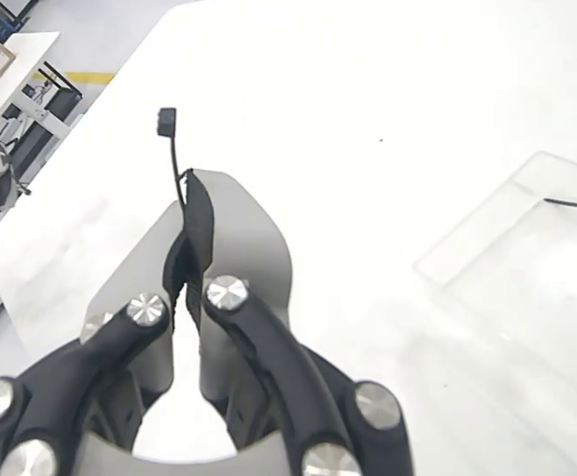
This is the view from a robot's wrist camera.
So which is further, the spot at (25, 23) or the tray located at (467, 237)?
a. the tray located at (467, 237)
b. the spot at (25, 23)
b
